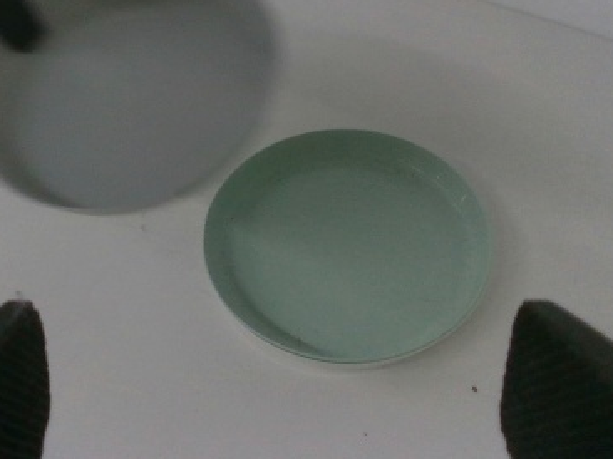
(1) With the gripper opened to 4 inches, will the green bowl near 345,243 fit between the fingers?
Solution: no
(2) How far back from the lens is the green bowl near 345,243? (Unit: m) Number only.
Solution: 0.507
